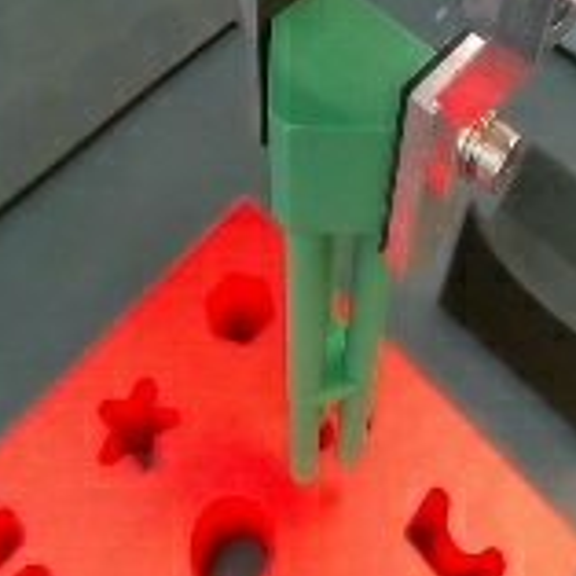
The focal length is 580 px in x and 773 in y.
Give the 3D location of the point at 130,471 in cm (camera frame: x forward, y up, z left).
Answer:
(27.0, -6.4, 7.3)

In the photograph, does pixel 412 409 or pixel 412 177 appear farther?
pixel 412 409

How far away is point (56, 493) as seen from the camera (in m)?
0.27

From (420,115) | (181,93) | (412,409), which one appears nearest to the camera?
(420,115)

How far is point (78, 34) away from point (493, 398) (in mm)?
338

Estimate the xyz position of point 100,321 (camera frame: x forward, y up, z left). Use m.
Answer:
(0.362, -0.015, 0.117)

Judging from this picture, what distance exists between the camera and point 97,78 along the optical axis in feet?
1.39

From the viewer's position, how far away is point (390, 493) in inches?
10.52

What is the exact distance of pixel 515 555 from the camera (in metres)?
0.26

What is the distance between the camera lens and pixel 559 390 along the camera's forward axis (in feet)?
1.08

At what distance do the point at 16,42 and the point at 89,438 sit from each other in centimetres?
22.7

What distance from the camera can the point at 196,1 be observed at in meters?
0.47

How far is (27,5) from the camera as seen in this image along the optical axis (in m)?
0.39

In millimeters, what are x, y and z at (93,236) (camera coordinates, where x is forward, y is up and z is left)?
(389, 26, 130)

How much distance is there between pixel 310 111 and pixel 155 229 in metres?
0.28

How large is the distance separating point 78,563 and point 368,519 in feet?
0.42

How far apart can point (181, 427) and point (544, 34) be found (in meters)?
0.22

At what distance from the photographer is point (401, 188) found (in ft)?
0.42

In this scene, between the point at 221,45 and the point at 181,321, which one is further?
the point at 221,45

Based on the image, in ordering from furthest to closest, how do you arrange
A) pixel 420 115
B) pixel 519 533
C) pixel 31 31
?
pixel 31 31, pixel 519 533, pixel 420 115

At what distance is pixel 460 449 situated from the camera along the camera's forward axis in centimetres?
27.7

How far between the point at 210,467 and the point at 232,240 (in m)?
0.10

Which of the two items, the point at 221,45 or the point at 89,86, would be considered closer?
the point at 89,86
